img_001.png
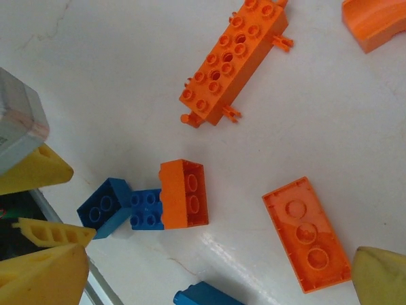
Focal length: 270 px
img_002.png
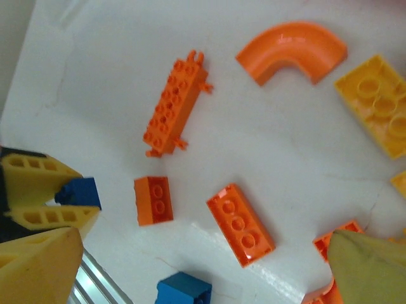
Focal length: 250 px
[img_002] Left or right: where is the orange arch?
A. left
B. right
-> B.
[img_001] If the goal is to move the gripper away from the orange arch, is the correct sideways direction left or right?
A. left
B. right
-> A.
